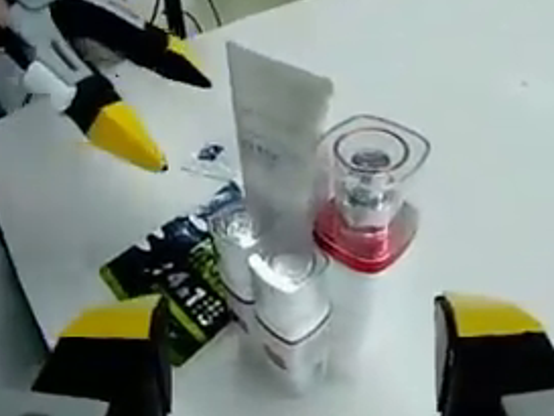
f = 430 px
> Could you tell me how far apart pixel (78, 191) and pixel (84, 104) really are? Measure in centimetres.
21.0 centimetres.
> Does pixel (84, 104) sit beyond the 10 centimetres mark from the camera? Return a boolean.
True
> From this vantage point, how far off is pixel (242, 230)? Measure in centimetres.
19.2 centimetres.
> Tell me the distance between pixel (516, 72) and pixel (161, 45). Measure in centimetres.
48.9 centimetres.
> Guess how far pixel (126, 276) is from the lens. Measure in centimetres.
31.9 centimetres.
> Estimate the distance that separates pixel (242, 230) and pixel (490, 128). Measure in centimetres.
35.4 centimetres.
